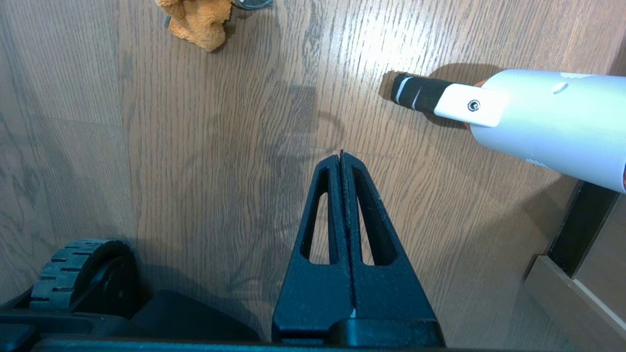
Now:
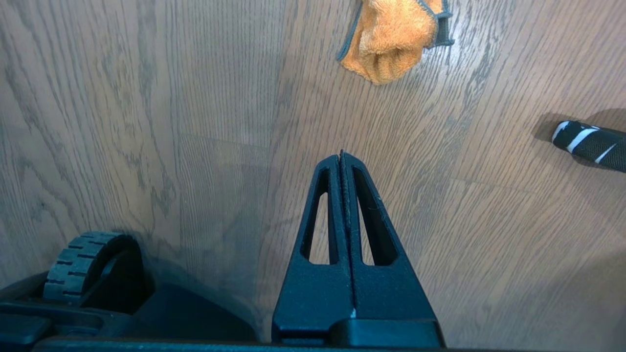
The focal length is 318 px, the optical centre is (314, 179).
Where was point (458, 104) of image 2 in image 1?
[298, 67]
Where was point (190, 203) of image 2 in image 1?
[55, 191]
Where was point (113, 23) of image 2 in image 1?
out of view
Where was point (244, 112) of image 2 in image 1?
[90, 90]
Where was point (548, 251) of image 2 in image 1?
[428, 222]
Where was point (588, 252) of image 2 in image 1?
[468, 221]
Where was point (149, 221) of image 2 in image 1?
[18, 214]
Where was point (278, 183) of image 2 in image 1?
[138, 164]
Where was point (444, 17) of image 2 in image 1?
out of view
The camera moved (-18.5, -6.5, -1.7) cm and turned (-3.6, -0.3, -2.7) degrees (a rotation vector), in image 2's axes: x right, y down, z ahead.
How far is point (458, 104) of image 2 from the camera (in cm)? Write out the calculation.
In image 1: (298, 67)
Lens distortion: small
With the camera's turn undone = (298, 67) rotated by (3.6, 0.3, 2.7) degrees = (305, 43)
Shift in x = 305 − 458 = -153 px
Pixels from centre = 305 − 314 = -9 px
Depth = (focal length × move right − pixels from centre × move ahead) ÷ shift = (318 × (-18.5) − (-9) × (-1.7)) ÷ (-153) = (-5883 − 15.3) ÷ (-153) = -5898.3 ÷ (-153) = 38.6 cm
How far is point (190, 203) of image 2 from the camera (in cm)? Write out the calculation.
In image 1: (55, 191)
Lens distortion: small
With the camera's turn undone = (55, 191) rotated by (3.6, 0.3, 2.7) degrees = (58, 159)
Shift in x = 58 − 190 = -132 px
Pixels from centre = 58 − 314 = -256 px
Depth = (focal length × move right − pixels from centre × move ahead) ÷ shift = (318 × (-18.5) − (-256) × (-1.7)) ÷ (-132) = (-5883 − 435.2) ÷ (-132) = -6318.2 ÷ (-132) = 47.9 cm
